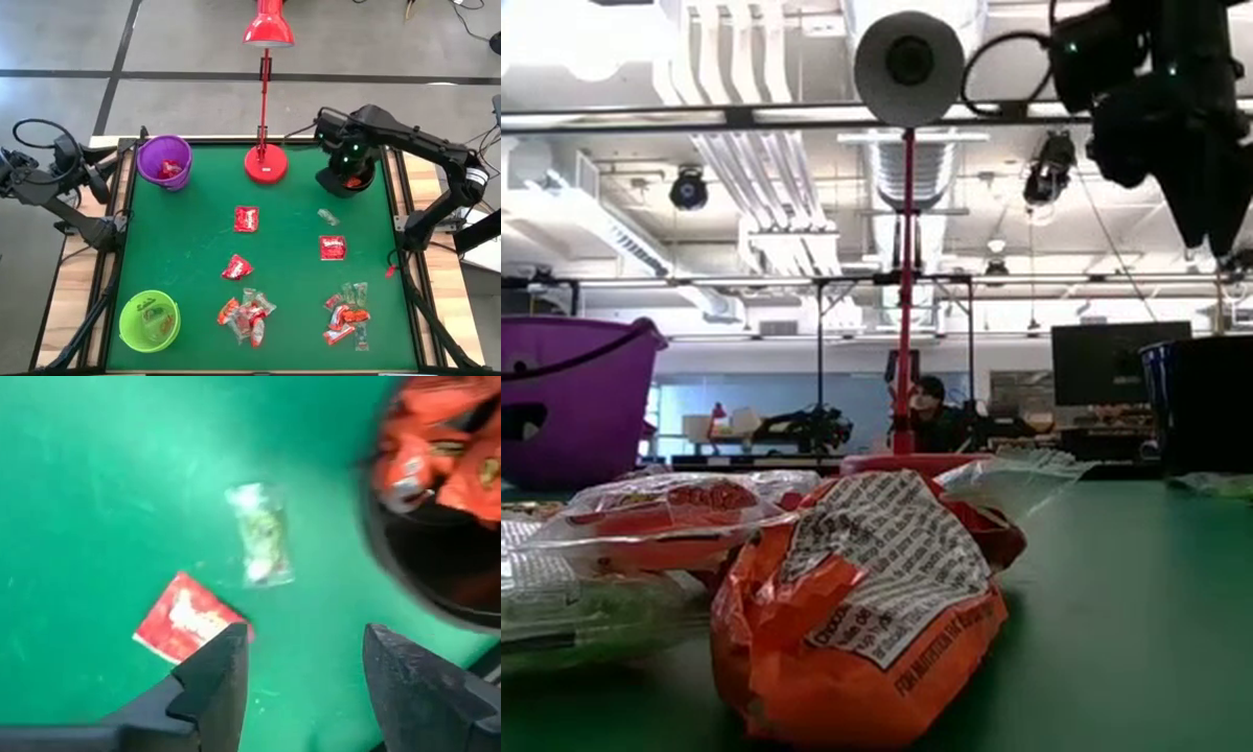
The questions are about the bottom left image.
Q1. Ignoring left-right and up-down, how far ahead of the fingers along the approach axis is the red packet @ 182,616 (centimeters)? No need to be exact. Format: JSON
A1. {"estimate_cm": 18}

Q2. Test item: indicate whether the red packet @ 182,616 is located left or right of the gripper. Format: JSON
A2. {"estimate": "left"}

